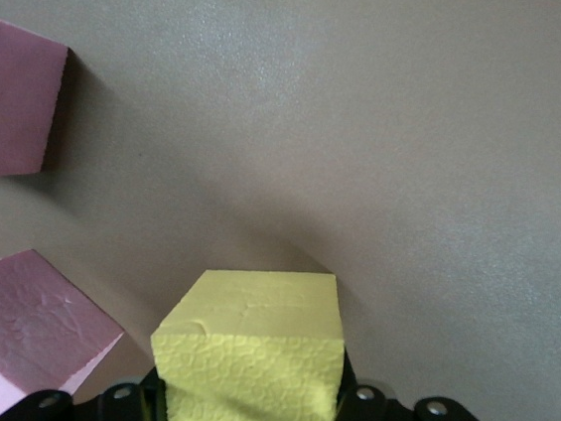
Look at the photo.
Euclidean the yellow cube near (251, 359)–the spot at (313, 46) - 12cm.
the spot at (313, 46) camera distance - 16cm.
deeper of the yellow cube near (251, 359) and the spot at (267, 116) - The spot at (267, 116).
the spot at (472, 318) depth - 17cm.
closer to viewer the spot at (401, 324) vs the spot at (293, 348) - The spot at (293, 348).
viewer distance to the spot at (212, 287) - 15cm.
